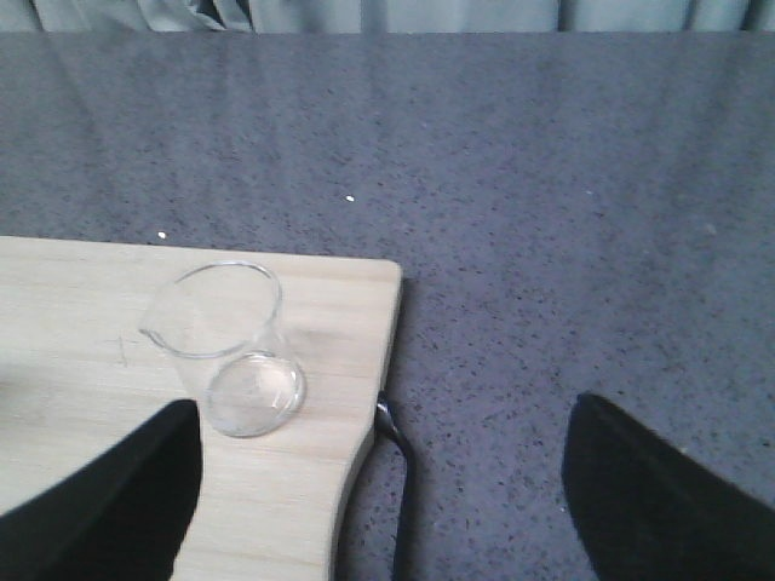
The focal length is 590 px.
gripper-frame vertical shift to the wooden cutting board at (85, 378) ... down 6.9 cm
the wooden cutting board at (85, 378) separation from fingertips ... 21.3 cm
